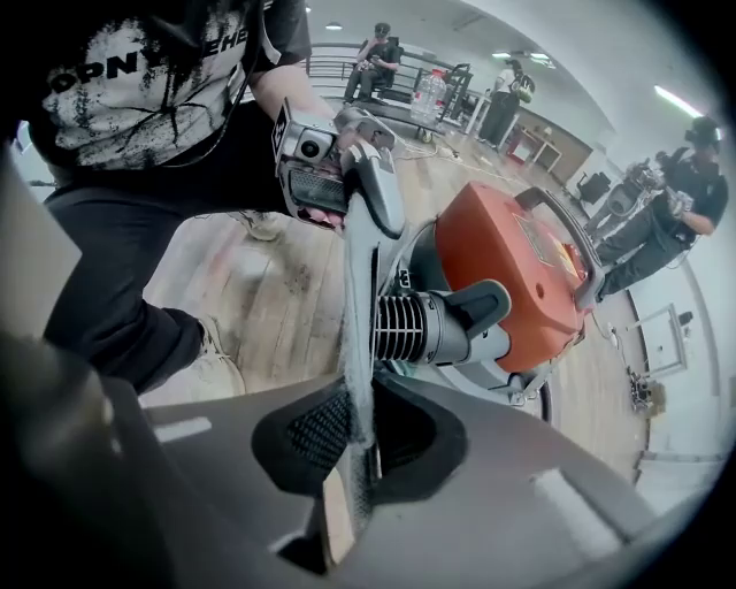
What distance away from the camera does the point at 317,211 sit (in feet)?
0.52

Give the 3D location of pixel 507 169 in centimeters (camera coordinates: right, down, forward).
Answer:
(173.2, -147.2, 156.5)

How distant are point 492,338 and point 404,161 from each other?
4.209 feet

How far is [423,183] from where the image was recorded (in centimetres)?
93.1

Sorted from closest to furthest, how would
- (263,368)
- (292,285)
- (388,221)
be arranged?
(388,221)
(263,368)
(292,285)

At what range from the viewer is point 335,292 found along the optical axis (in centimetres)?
54.6

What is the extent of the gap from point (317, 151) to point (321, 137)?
0.01m

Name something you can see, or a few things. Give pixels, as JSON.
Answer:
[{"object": "inlet", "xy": [420, 328]}]

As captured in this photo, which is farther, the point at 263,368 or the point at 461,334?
the point at 263,368

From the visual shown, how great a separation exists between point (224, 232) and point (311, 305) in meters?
0.52

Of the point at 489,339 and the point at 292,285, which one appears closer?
the point at 489,339

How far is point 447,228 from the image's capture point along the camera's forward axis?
0.17 meters

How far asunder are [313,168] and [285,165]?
0.094ft

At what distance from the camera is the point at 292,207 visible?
158 mm

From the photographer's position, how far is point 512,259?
11.2 centimetres

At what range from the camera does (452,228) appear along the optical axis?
166 mm

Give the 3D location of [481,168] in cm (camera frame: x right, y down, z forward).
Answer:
(107.4, -114.1, 129.8)

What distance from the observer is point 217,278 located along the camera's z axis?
49.3cm
